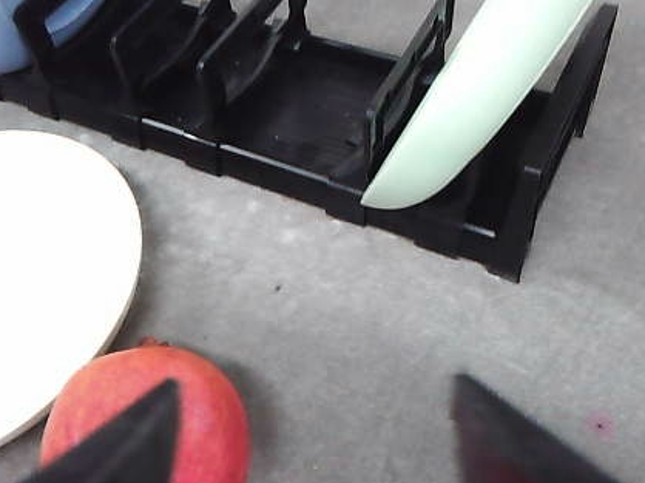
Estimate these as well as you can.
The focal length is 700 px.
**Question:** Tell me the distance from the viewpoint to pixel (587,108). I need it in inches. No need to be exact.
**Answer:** Its depth is about 15in.

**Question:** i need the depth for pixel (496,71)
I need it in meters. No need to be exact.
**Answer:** Around 0.23m.

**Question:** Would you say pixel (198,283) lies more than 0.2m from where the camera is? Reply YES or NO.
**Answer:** YES

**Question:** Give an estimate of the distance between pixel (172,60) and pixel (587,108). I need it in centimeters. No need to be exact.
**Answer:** It comes to 24cm.

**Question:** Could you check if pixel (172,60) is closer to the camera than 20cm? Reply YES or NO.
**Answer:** NO

